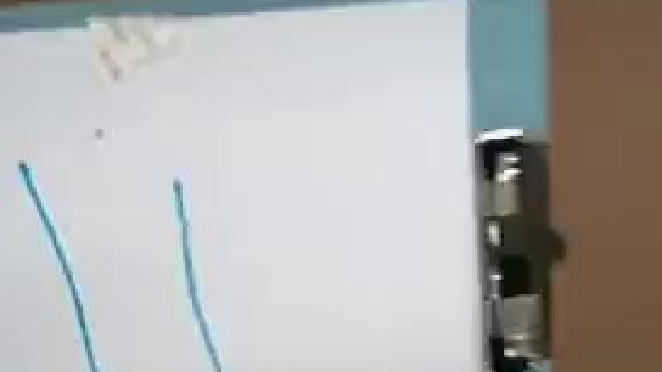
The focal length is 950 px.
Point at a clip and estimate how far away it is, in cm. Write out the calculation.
Pixel: (512, 254)
Edges: (515, 132), (530, 369)
Apparent span = √((530 − 515)² + (369 − 132)²) = 237 px
Actual span ≈ 9.8 cm
Distance from the camera = focal length × actual span / apparent span = 950 × 9.8 / 237 = 39.3 cm
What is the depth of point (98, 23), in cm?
33.4
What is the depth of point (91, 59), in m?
0.336
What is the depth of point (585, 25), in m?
0.364
